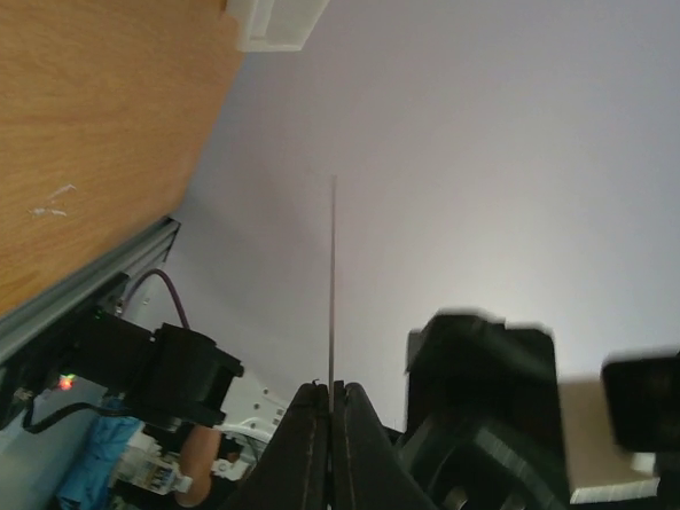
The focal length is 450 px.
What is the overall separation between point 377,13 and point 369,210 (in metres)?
0.283

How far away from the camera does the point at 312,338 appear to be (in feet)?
2.508

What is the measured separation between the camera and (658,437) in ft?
0.579

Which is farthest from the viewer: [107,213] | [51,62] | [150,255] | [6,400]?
[150,255]

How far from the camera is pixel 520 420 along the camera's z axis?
19.2 cm

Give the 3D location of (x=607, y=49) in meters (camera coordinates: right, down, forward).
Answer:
(0.393, -0.302, 0.660)

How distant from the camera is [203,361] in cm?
40.5

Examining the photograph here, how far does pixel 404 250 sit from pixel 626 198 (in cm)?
36.3

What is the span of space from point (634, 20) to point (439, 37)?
285 millimetres

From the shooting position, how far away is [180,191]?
24.18 inches

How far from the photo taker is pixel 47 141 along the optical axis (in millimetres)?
234

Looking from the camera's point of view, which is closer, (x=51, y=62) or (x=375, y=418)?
(x=375, y=418)

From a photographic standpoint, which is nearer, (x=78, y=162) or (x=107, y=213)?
(x=78, y=162)

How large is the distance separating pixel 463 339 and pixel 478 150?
57.6 cm

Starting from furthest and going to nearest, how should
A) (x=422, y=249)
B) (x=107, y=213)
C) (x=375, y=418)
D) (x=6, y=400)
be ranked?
(x=422, y=249)
(x=107, y=213)
(x=6, y=400)
(x=375, y=418)

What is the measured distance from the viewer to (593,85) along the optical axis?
26.48 inches

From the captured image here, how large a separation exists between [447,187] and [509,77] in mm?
183

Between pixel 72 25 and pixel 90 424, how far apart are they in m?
0.692

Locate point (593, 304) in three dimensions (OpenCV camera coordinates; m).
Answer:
(0.429, 0.083, 0.767)

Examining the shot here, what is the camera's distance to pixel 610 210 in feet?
2.371

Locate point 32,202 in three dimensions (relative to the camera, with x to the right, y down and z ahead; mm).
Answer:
(-174, -30, 247)

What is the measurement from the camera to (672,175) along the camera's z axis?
71.3 cm

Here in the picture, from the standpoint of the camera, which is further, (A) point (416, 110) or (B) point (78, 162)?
(A) point (416, 110)
